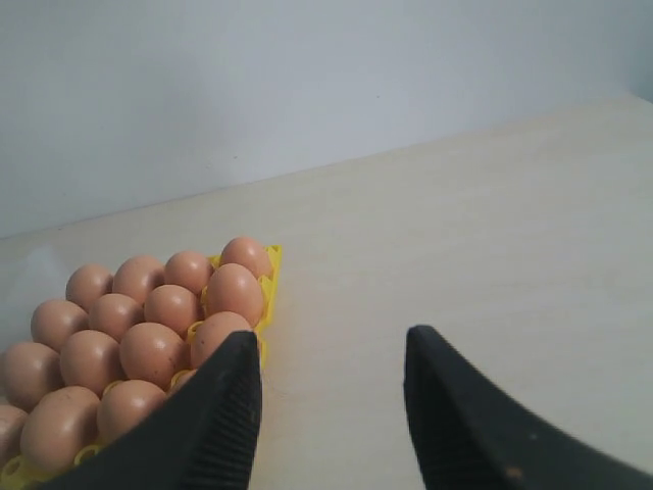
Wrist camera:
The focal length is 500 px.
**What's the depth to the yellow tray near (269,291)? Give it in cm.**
40.9

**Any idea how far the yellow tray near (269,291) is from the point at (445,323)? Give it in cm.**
14.2

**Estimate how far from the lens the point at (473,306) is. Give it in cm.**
40.3

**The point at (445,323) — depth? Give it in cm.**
39.6

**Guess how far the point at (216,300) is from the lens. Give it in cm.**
37.4

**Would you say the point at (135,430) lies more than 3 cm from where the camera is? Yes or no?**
yes

